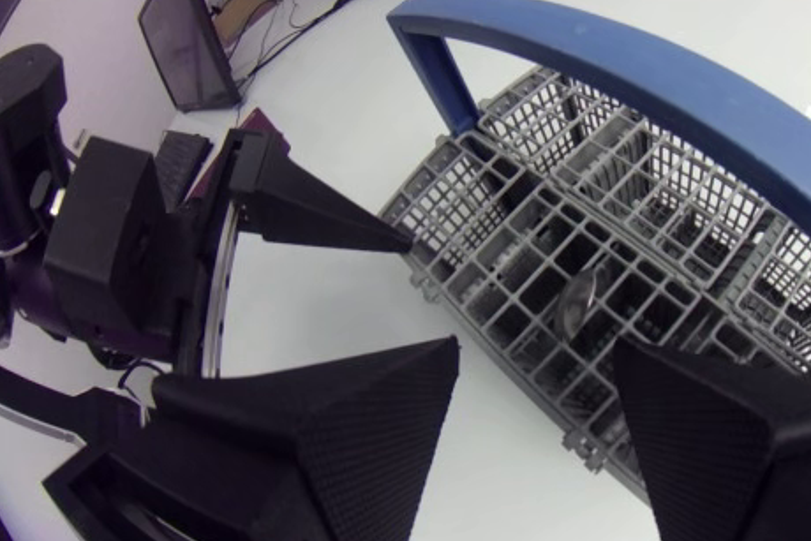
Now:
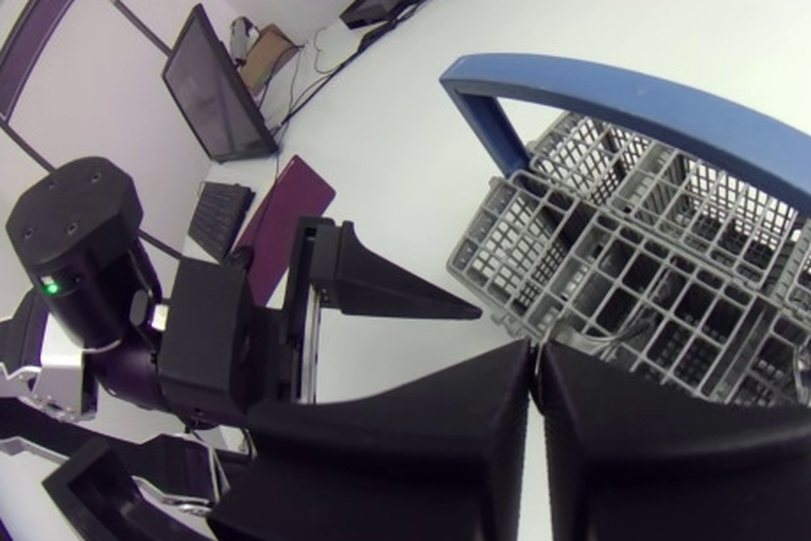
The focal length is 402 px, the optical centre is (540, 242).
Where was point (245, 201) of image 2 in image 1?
[203, 152]
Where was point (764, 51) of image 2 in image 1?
[749, 47]
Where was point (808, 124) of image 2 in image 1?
hidden
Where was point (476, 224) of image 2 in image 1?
[414, 180]
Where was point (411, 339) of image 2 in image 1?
[347, 307]
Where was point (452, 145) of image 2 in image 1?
[412, 108]
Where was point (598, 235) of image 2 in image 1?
[540, 208]
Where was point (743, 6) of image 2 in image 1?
[733, 0]
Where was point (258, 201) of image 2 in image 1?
[215, 154]
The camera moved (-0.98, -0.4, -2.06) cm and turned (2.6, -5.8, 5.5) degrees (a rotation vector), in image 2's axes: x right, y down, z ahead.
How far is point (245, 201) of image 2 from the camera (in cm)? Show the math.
Same point in image 1: (203, 152)
Lens distortion: too large to triangulate
Estimated depth ≈ 66.2 cm
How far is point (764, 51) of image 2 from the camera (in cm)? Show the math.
Same point in image 1: (749, 47)
Lens distortion: too large to triangulate
Estimated depth ≈ 35.3 cm
